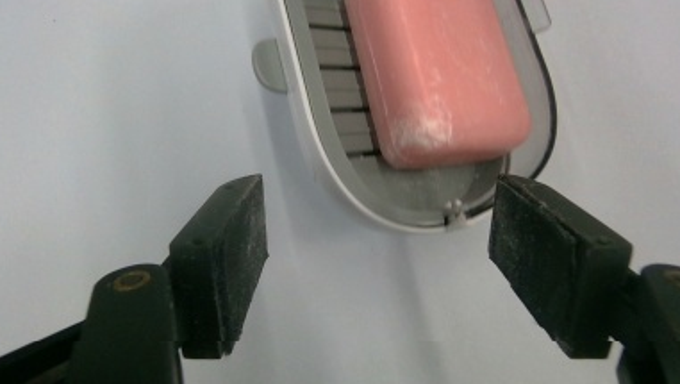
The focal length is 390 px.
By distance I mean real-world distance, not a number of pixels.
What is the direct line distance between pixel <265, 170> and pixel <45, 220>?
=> 4.0 in
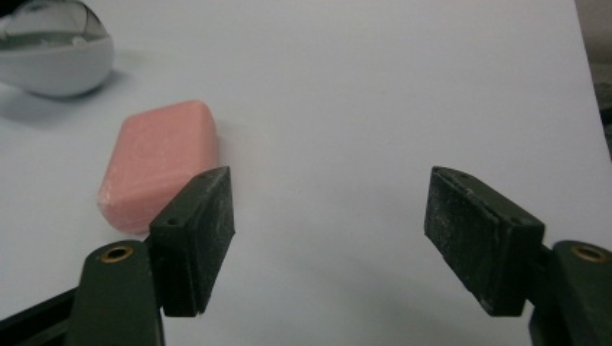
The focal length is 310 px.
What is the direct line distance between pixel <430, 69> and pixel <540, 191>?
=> 4.7 in
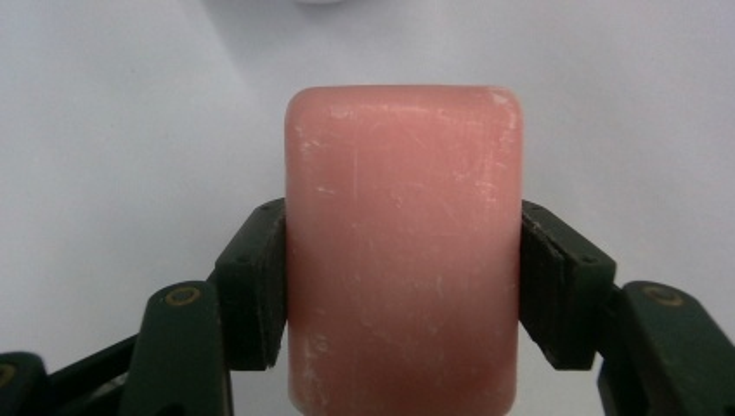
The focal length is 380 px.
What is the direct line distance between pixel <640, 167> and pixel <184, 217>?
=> 7.9 in
